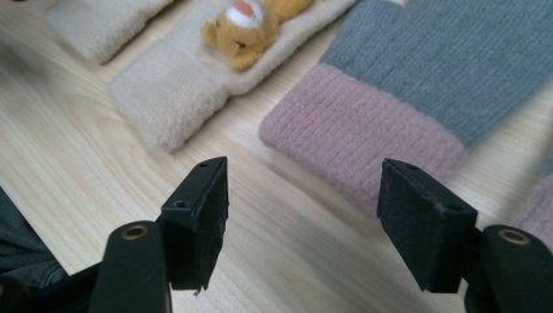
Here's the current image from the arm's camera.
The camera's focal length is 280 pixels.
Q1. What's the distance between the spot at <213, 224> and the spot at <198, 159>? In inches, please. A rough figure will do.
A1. 3

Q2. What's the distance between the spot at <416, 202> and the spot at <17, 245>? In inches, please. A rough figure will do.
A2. 15

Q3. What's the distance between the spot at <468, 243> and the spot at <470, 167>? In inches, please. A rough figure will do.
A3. 3

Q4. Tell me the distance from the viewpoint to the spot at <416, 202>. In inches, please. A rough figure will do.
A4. 3

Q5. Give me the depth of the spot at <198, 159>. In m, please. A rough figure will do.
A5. 0.16

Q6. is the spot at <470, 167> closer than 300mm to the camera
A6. yep

